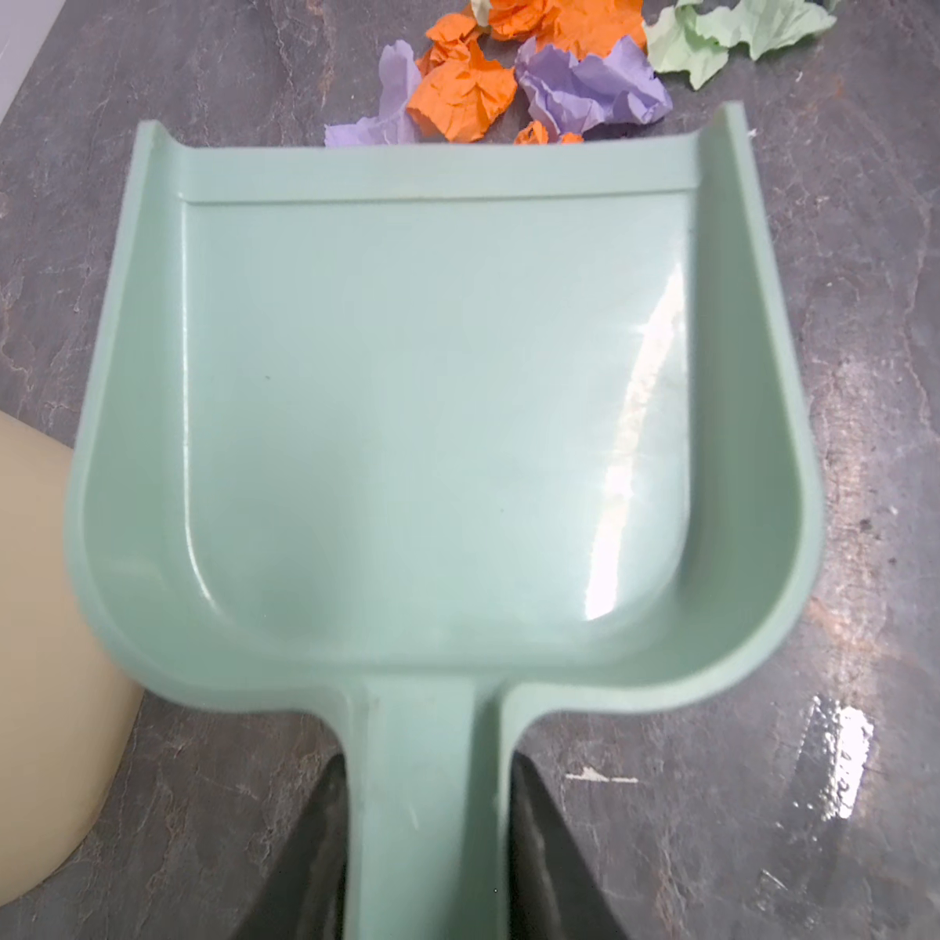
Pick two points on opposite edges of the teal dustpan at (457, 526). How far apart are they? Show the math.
Real size ~ 13.5 cm
Edges: (66, 539), (822, 515)
Size in pixels = sqrt((822 - 66)**2 + (539 - 515)**2) = 756 px
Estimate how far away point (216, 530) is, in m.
0.127
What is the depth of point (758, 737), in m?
0.190
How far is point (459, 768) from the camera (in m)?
0.083
